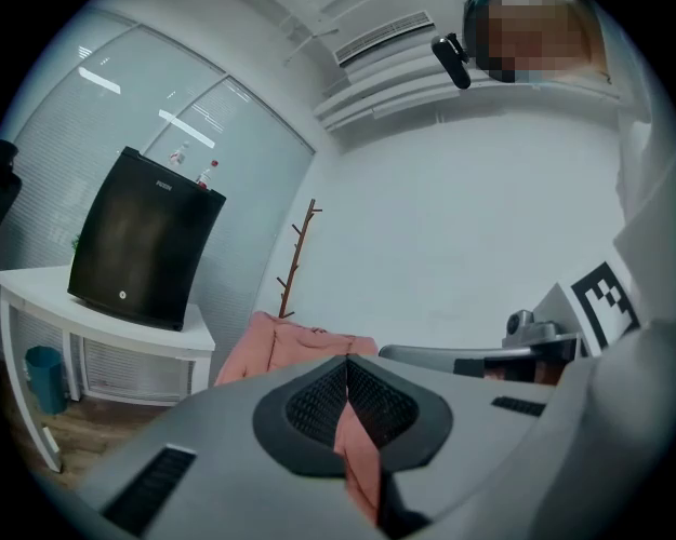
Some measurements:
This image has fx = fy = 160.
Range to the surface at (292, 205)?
Its depth is about 130.1 cm.
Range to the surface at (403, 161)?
Its depth is about 108.8 cm.
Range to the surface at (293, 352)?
Its depth is about 66.4 cm.
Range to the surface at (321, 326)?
Its depth is about 103.6 cm.
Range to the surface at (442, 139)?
Its depth is about 93.0 cm.
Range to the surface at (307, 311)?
Its depth is about 115.4 cm.
